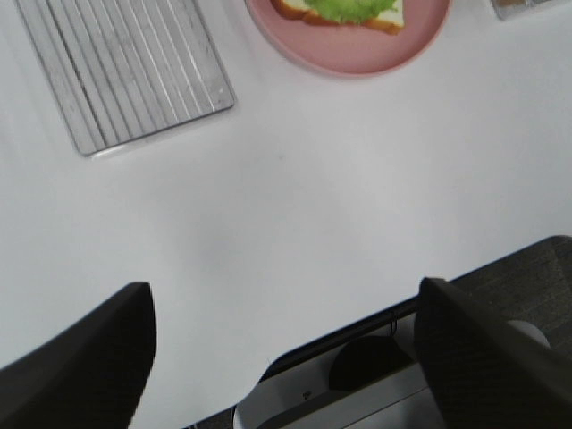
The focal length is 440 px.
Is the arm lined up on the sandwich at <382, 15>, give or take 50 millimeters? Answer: No.
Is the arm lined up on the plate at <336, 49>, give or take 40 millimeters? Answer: No.
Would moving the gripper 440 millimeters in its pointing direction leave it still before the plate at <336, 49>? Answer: No.
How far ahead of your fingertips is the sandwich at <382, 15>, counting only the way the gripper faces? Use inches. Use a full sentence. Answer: To be level with the sandwich at <382, 15>, the gripper must still advance 14 inches.
